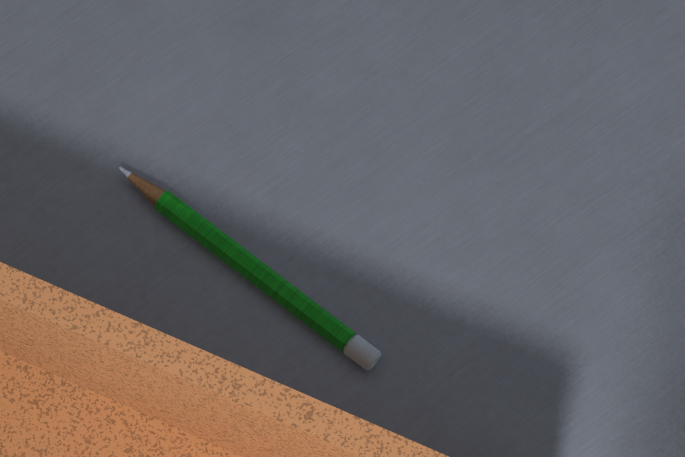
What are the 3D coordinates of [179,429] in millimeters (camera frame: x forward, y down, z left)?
(1150, 84, 68)

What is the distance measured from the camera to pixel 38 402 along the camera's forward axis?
45.41 inches

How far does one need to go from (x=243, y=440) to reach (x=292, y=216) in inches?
4.57

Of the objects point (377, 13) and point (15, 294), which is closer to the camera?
point (15, 294)

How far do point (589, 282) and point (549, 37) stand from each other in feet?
0.366

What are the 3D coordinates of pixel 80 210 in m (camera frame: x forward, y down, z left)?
(1.179, -0.008, 0.113)

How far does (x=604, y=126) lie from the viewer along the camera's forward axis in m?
1.187

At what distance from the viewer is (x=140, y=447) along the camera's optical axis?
1148 mm

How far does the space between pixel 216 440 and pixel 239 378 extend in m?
0.105

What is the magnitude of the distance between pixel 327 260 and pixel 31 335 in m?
0.145

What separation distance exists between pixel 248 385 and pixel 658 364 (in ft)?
0.686

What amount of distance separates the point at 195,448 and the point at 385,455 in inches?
5.64

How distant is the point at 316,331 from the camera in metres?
1.158

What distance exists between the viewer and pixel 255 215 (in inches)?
46.36

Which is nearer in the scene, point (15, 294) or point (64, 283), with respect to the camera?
point (15, 294)

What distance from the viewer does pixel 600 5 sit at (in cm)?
120.2

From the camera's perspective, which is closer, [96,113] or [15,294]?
[15,294]

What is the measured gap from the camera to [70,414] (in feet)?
3.779

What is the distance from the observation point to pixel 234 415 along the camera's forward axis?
3.483 ft

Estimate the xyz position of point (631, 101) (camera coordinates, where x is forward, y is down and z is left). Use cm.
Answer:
(119.0, -5.5, -12.6)

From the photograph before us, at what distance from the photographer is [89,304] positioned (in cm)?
104.4
